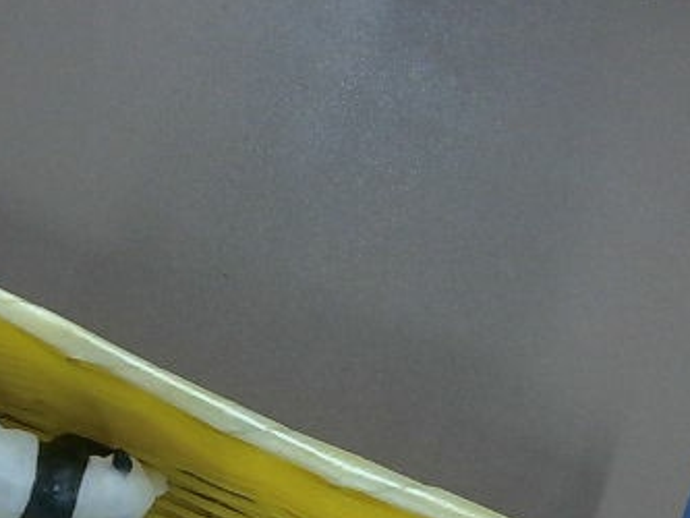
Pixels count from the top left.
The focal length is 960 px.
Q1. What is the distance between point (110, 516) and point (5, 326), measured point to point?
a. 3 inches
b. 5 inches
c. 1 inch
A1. a

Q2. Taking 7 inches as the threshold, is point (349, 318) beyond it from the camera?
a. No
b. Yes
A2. b

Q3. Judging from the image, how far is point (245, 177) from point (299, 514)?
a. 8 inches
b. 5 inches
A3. b

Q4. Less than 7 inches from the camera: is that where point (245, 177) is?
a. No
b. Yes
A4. a

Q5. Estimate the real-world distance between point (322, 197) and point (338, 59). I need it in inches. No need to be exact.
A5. 2 inches

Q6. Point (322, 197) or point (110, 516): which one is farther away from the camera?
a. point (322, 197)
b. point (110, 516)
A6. a

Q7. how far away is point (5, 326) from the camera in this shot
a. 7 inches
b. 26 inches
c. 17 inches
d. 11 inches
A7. d

